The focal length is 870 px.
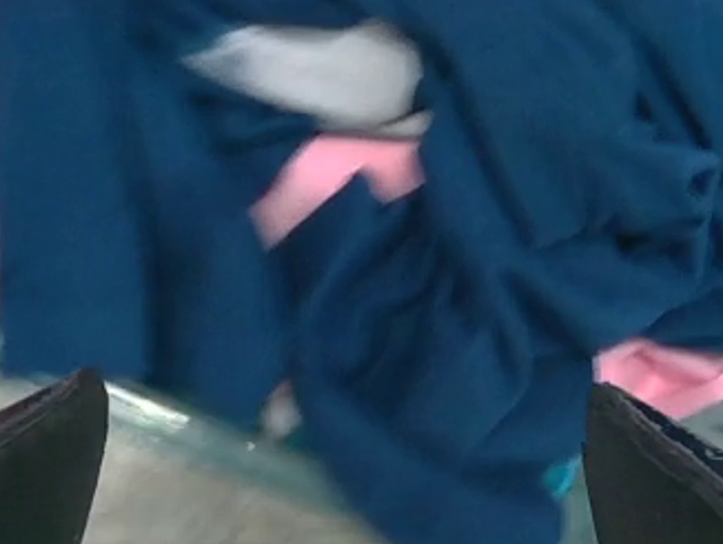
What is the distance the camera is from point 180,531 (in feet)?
1.13

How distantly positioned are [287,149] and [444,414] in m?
0.10

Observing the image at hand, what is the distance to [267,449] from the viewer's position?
27.6cm

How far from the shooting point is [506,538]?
272 millimetres

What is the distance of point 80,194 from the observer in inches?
9.90

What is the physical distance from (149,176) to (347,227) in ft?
0.19

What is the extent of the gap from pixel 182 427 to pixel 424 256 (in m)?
0.09

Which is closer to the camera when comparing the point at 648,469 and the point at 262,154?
the point at 648,469

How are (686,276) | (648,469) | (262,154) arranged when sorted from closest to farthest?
(648,469) < (262,154) < (686,276)

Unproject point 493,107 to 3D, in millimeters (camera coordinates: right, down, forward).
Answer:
(37, -46, 244)

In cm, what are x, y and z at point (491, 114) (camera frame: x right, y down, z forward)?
(3.6, -4.4, 24.4)

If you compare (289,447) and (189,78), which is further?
(289,447)

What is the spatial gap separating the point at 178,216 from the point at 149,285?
0.02 m

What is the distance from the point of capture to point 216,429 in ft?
0.90

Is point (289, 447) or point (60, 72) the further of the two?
point (289, 447)

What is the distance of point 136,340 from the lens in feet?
0.84

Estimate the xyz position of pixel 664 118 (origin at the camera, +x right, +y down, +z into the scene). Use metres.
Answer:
(0.097, -0.049, 0.277)

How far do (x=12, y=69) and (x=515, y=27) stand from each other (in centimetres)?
14.5

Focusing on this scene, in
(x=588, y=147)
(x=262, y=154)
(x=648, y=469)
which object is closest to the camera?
(x=648, y=469)

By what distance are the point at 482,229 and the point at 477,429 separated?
6.2cm

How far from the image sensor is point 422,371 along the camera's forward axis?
10.17 inches

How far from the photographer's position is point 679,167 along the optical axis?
0.25m

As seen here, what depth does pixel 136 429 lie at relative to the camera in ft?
0.90
